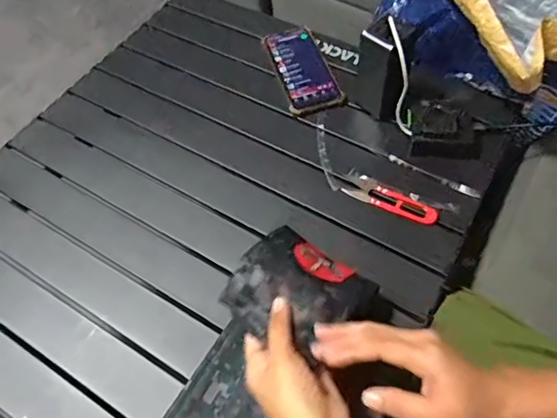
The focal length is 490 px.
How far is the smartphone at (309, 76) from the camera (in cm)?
72.5
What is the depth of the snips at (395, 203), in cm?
59.5
